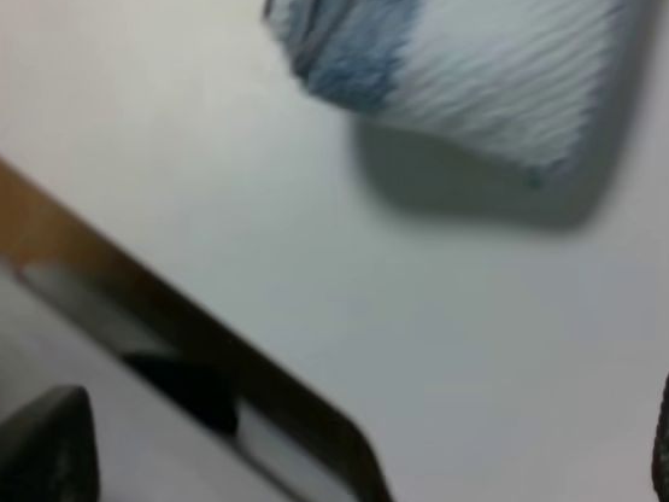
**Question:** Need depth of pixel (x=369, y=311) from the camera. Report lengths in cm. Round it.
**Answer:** 39

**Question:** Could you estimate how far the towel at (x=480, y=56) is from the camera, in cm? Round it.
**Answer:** 33

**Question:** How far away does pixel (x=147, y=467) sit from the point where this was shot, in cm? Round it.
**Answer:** 59

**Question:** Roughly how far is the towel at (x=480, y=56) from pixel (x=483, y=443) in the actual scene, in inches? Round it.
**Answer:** 8

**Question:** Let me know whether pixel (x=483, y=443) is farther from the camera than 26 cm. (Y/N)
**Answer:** Y

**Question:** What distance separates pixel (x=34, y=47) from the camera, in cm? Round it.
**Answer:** 45

